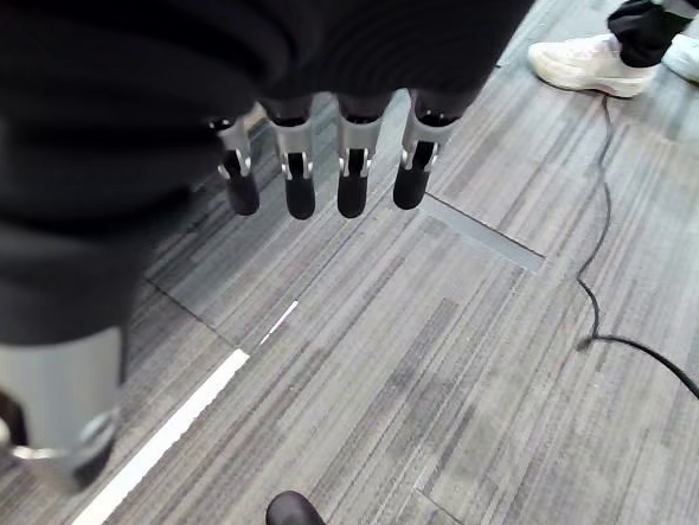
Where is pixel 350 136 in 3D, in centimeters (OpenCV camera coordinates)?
(0.0, -5.1, 15.7)

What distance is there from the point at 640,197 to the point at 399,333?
0.55 m

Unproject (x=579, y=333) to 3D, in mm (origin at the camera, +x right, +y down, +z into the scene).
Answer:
(362, 112, 578)

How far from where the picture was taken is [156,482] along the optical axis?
47.7 centimetres

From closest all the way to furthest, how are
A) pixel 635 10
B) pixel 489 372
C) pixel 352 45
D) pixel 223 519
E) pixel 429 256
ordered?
1. pixel 352 45
2. pixel 223 519
3. pixel 489 372
4. pixel 429 256
5. pixel 635 10

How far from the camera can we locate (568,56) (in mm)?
855

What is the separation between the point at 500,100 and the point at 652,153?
0.33 m

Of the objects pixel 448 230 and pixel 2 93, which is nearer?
pixel 2 93

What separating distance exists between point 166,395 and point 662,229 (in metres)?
0.89

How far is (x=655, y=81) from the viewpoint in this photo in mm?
890

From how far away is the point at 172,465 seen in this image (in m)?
0.49

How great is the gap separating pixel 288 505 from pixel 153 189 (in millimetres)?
505

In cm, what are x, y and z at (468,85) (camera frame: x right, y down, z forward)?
(2.6, -3.8, 8.5)

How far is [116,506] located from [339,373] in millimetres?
336

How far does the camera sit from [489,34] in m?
0.07

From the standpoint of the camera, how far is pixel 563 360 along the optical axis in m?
0.56

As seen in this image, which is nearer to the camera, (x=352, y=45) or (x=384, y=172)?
(x=352, y=45)

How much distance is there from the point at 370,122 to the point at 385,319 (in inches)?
18.43

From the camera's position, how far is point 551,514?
1.494 ft

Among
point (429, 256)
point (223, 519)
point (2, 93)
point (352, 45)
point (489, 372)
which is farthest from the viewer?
point (429, 256)

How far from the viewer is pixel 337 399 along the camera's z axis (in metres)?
0.53

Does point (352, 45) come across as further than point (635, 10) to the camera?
No

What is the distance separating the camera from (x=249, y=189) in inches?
7.36
